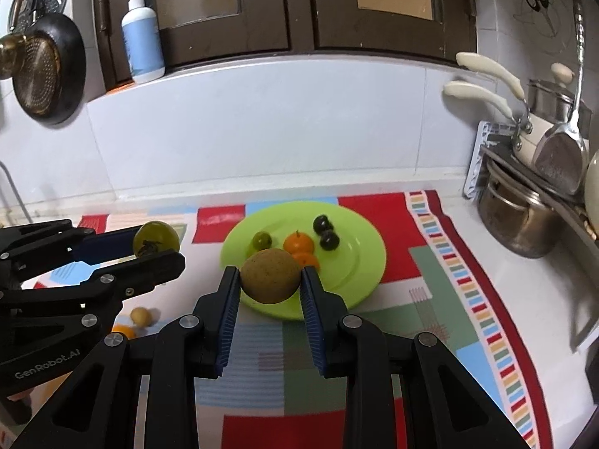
> Which side of the yellow-green fruit at (156, 236), left or right in the camera view, faces away from the tan speckled round fruit at (271, 274)? Format: JSON
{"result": "left"}
> If the box drawn around the tan speckled round fruit at (271, 274) is expanded until it covers the yellow-green fruit at (156, 236) too, which vertical edge of the box stays where it was, the left or right one? Format: JSON
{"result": "right"}
